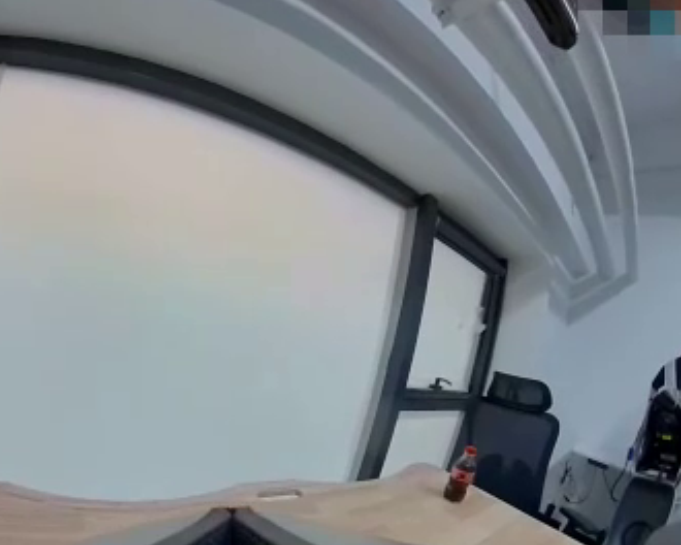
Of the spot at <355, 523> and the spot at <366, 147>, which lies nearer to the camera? The spot at <355, 523>.
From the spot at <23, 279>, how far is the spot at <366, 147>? I'd say 45.3 inches.
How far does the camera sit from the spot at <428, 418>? Depth: 62.9 inches.
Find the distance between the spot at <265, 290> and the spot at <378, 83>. Roughly 26.8 inches.
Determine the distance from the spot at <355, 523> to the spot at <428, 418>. Roughly 45.7 inches in a straight line.
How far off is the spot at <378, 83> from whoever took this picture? That's 34.3 inches.
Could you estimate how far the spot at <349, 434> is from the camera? The camera is 49.3 inches from the spot at <349, 434>.
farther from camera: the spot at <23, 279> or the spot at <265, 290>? The spot at <265, 290>, I'd say.
